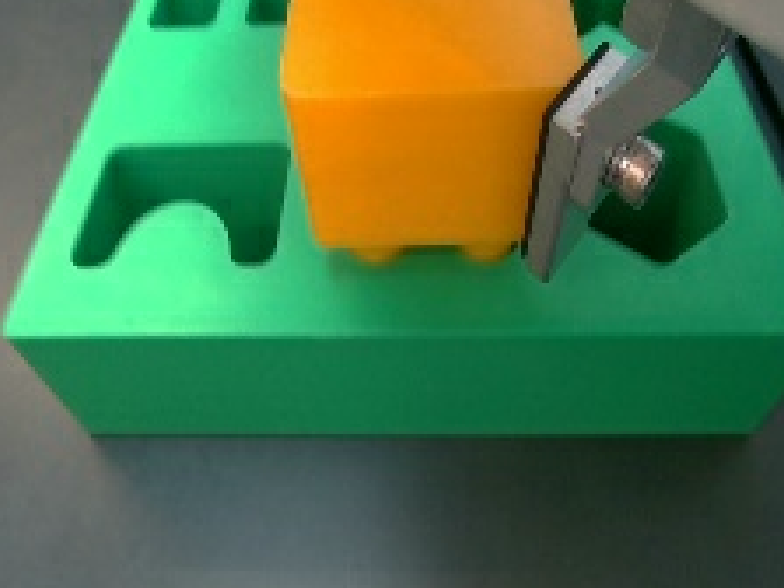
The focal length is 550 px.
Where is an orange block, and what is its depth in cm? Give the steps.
Location: (425, 50)
Opposite edges: (281, 80), (571, 71)
Span in pixels = √((571 - 281)² + (80 - 71)²) = 290 px
True span ≈ 6.2 cm
Depth = focal length × true span / span in pixels = 550 × 6.2 / 290 = 11.8 cm
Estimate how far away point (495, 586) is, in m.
0.161
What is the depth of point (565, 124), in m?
0.104
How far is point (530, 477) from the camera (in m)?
0.177
